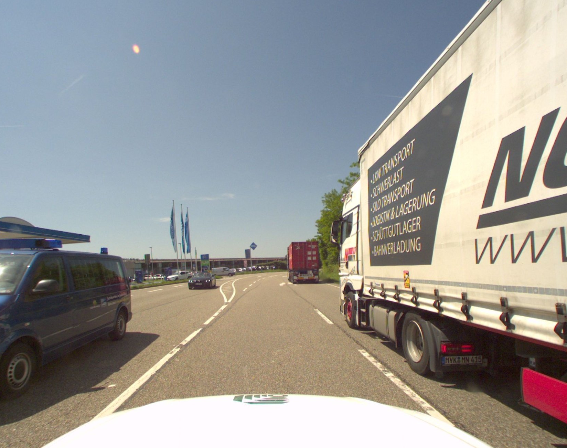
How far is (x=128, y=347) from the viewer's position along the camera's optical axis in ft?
20.2

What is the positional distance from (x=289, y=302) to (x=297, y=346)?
8721 millimetres

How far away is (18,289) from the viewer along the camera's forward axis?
4.35m

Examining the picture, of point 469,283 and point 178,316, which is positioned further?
point 178,316

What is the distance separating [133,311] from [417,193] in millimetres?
6890

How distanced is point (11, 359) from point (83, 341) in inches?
60.9

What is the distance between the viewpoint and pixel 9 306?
12.9 feet

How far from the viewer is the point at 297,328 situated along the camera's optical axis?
8319 mm

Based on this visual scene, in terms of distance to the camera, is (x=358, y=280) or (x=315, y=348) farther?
(x=358, y=280)

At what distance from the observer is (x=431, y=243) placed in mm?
4182

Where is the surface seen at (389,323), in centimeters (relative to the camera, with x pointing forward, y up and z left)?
(560, -166, -177)

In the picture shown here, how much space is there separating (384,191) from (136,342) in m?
5.67

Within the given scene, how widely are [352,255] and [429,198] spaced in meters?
4.07

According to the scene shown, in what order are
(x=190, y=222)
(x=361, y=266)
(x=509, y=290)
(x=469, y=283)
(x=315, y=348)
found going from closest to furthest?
(x=509, y=290), (x=469, y=283), (x=315, y=348), (x=361, y=266), (x=190, y=222)

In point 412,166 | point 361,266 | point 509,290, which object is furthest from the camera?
point 361,266

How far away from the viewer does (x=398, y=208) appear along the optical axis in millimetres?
5148

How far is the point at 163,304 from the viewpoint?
1438cm

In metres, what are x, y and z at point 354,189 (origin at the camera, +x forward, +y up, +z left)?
(8.34, 0.80, -1.67)

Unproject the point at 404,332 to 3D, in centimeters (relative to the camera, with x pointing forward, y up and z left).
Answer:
(507, -163, -183)

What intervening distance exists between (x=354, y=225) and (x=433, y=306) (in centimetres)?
487

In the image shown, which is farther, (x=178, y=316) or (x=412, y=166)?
(x=178, y=316)

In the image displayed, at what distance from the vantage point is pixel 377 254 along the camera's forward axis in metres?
6.14

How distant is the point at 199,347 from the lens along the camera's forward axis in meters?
6.17
